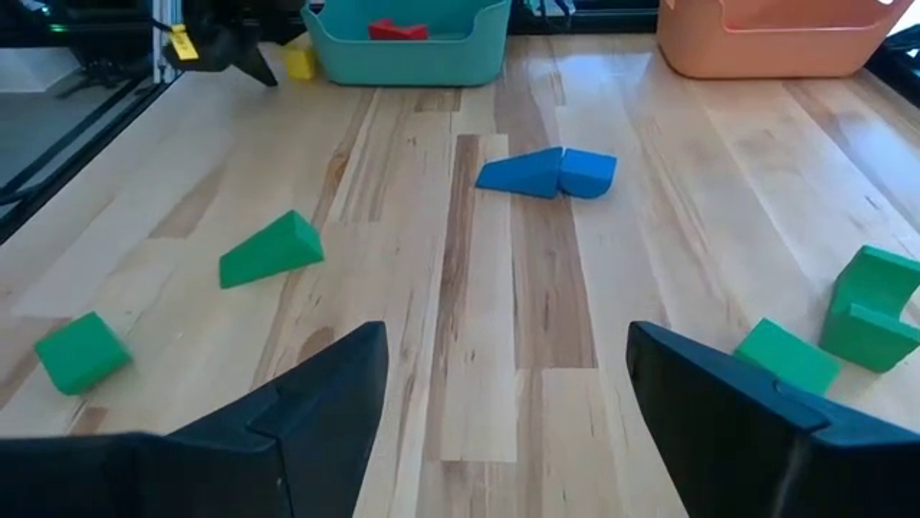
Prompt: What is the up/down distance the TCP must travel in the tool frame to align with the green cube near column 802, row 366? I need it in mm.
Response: Down: 66 millimeters

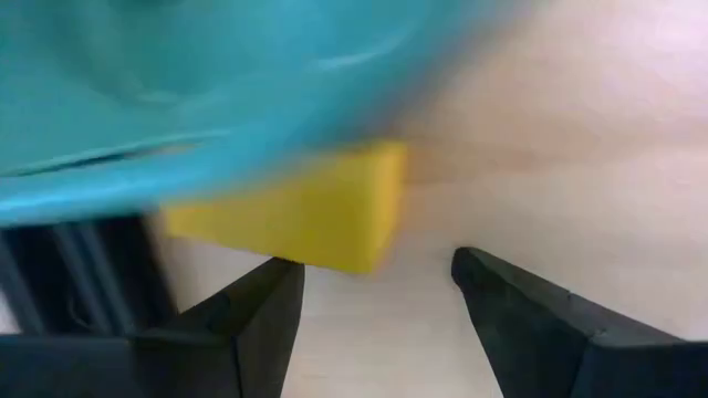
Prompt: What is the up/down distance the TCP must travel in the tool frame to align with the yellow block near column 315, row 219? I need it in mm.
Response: Up: 21 millimeters

